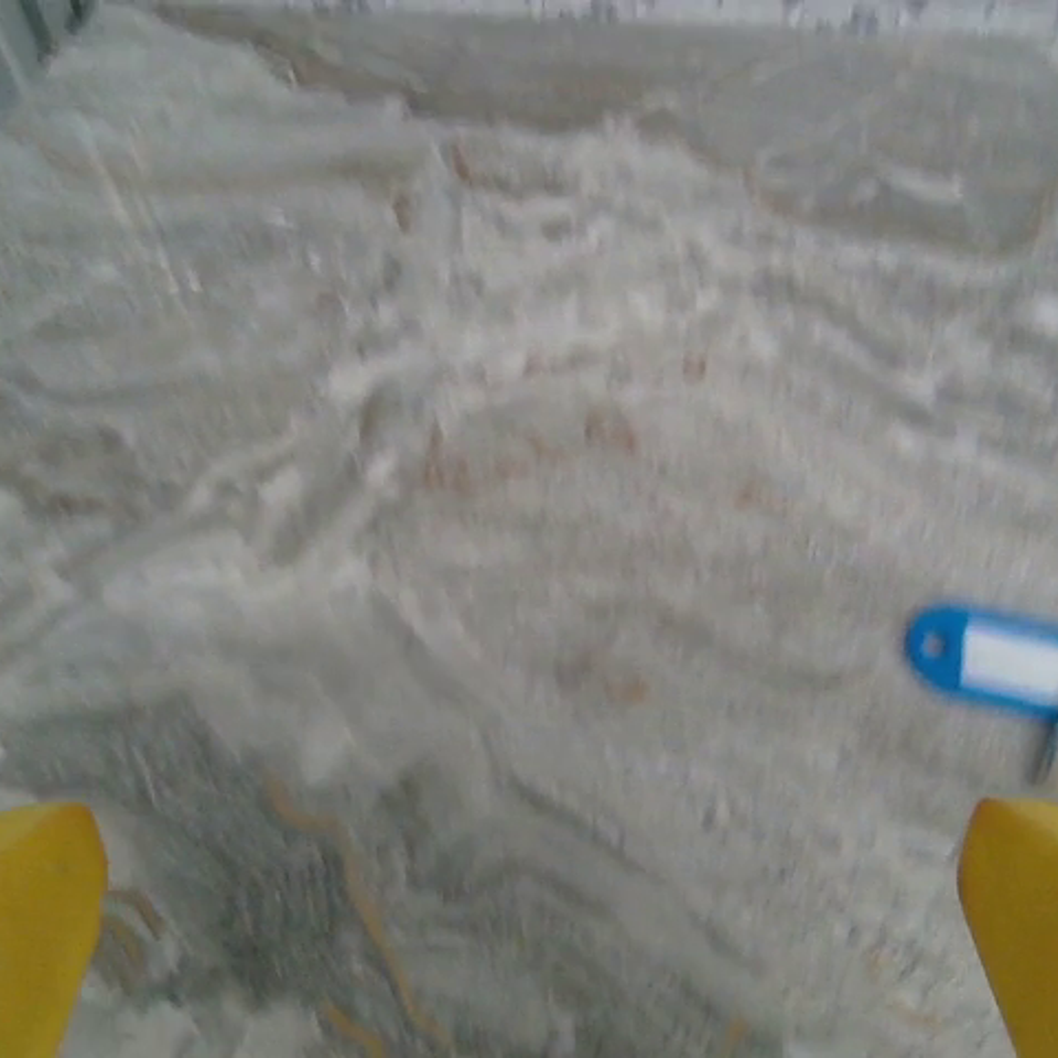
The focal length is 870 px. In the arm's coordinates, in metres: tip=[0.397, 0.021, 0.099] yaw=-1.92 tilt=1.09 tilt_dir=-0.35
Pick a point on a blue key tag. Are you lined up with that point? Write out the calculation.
Blue key tag: at (1017, 657)
Where the gripper would land if it went straight down: (529, 987)
Gap right in the image ≈ 0.109 m
Gap up in the image ≈ 0.065 m
Image right, in the arm's axes = (cos(yaw), sin(yaw)) = (cos(-1.92), sin(-1.92)) = (-0.342, -0.940)
Image up, in the arm's axes = (-sin(yaw), cos(yaw)) = (0.940, -0.342)
Move = gap right * image right + gap up * image up = 0.109 * (-0.342, -0.940) + 0.065 * (0.940, -0.342) = (0.024, -0.125) m
Target = tip + move = (0.397, 0.021) + (0.024, -0.125) = (0.421, -0.104) m
Length of the move = sqrt(0.024^2 + (-0.125)^2) = 0.127 m
Lined up (within 0.02 m)? 0.127 >= 0.02, so no
